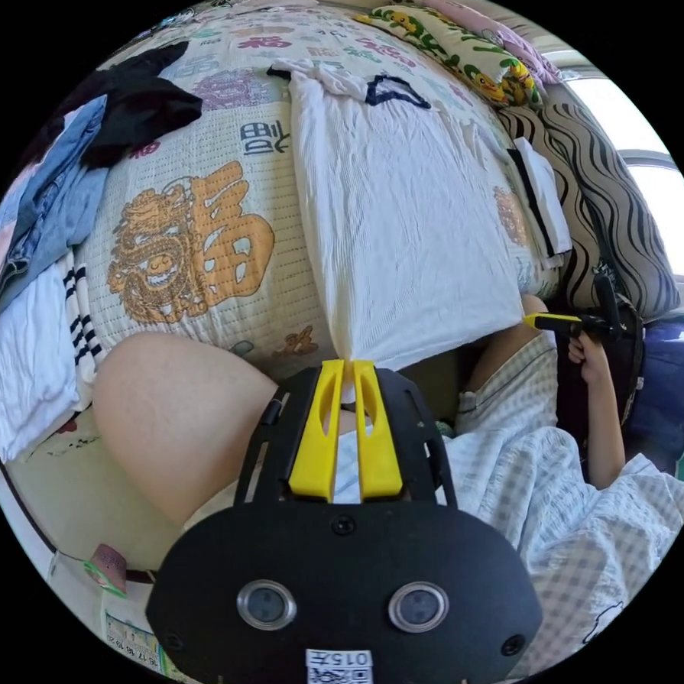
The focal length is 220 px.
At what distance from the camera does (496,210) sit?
400 millimetres

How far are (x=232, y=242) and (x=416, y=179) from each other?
0.294 meters

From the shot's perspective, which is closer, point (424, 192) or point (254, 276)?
point (254, 276)

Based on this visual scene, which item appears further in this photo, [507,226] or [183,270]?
[507,226]

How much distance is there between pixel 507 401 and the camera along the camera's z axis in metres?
0.328

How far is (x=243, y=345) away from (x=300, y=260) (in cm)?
12.3

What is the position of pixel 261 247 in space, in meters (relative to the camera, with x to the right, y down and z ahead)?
(-0.093, -0.110, 0.228)

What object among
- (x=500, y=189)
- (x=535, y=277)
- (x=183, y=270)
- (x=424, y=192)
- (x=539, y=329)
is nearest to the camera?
(x=183, y=270)

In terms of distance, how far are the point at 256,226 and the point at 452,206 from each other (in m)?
0.338

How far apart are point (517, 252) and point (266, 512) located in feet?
2.260

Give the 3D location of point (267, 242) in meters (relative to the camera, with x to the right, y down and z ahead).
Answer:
(-0.087, -0.117, 0.230)

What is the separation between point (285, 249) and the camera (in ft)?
0.779

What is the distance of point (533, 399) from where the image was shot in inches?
11.89

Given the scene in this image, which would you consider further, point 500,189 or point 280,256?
point 500,189

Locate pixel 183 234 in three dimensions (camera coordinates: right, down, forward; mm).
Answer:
(-186, -128, 194)

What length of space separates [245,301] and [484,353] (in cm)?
52.2

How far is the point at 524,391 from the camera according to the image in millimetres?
317

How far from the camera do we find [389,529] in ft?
0.134

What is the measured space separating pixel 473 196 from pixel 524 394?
16.82 inches

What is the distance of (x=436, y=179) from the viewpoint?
0.992 ft

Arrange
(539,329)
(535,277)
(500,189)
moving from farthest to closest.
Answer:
(535,277)
(500,189)
(539,329)

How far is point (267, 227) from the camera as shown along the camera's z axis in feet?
0.748

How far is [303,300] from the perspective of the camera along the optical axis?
0.830 feet
